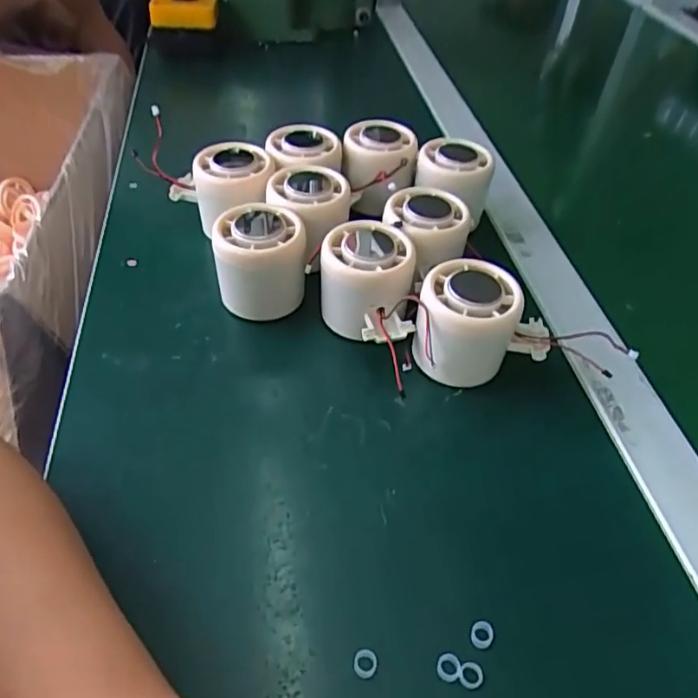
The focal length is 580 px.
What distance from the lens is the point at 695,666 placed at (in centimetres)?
24.2

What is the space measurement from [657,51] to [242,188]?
3.121 feet

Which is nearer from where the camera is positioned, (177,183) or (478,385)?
(478,385)

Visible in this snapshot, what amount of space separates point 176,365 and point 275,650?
0.169 metres

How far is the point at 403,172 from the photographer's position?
43.5 centimetres

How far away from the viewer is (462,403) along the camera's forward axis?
335mm

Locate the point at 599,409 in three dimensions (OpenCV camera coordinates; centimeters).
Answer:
(13.9, 3.3, 32.4)

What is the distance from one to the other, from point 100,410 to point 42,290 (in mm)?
164

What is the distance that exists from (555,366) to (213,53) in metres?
0.573

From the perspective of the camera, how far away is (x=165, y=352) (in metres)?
0.348

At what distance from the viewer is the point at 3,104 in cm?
67.0

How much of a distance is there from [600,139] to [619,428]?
104.8cm

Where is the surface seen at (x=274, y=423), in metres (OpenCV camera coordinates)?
(-0.042, 0.042, 0.323)

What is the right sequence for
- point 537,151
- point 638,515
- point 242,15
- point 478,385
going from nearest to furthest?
point 638,515
point 478,385
point 242,15
point 537,151

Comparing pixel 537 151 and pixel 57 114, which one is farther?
pixel 537 151

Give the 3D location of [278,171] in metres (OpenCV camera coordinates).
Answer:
(-0.047, -0.117, 0.385)

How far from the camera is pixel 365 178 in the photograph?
0.429 meters

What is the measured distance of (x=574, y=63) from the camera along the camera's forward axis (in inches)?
54.38

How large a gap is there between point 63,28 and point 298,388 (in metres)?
0.756

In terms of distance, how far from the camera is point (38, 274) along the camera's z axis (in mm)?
431

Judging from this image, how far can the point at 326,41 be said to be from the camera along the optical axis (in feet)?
2.333

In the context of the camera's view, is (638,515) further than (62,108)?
No

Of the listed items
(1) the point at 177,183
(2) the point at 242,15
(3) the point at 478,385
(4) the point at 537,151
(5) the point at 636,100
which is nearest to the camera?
(3) the point at 478,385
